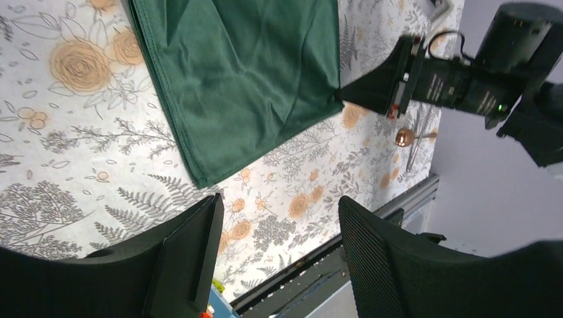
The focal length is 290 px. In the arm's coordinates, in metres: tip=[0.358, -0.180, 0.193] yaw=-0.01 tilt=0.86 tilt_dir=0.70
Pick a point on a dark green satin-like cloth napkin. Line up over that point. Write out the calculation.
Dark green satin-like cloth napkin: pixel (241, 54)
Where the gripper would land: (157, 132)
Gap right in the picture ≈ 0.096 m
Gap up in the picture ≈ 0.071 m
Picture right, in the arm's axes = (cos(yaw), sin(yaw)) = (cos(-0.01), sin(-0.01)) = (1.000, -0.010)
Picture up, in the arm's axes = (-sin(yaw), cos(yaw)) = (0.010, 1.000)
Move = gap right × picture right + gap up × picture up = 0.096 × (1.000, -0.010) + 0.071 × (0.010, 1.000) = (0.097, 0.070) m
Goal = tip + move = (0.358, -0.180) + (0.097, 0.070) = (0.455, -0.110) m
Length of the move = √(0.097² + 0.070²) = 0.120 m
Already lined up (within 0.02 m)? 0.120 ≥ 0.02, so no
